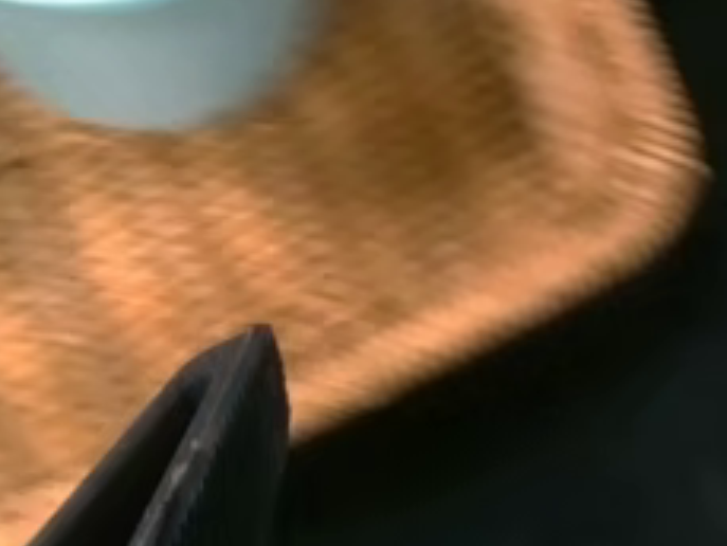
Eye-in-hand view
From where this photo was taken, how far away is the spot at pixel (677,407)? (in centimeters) 25.0 centimeters or so.
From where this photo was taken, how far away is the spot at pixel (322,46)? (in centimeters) 26.0 centimeters or so.
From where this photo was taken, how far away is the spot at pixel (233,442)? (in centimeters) 10.6 centimeters or so.
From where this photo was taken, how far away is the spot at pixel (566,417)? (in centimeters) 25.1 centimeters or so.
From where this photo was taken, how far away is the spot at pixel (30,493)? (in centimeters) 24.6 centimeters or so.
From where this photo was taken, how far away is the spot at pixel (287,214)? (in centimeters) 25.5 centimeters or so.
